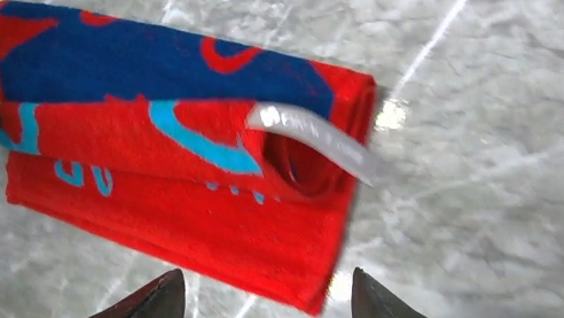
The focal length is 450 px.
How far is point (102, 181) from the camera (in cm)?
28.9
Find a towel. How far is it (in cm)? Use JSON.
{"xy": [128, 138], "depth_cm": 24.2}
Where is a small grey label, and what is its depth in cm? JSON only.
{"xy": [291, 121], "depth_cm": 16.9}
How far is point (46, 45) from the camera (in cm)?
28.0
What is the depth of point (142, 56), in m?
0.259
